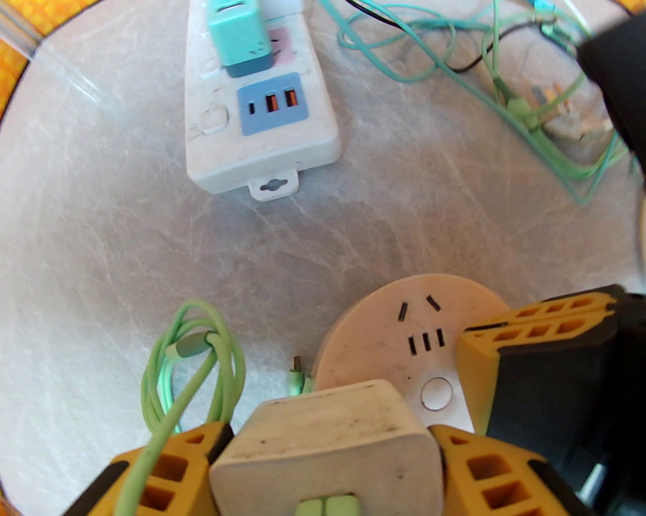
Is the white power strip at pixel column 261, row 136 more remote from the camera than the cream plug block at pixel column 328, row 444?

yep

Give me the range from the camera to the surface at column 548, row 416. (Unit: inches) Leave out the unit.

2.7

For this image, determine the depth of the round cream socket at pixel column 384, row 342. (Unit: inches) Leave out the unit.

5.2

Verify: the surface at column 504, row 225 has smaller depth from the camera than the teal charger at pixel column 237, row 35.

nope

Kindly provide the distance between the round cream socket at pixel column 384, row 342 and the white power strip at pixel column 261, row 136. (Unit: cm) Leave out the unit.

10.9

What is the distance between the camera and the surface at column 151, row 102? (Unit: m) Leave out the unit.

0.200

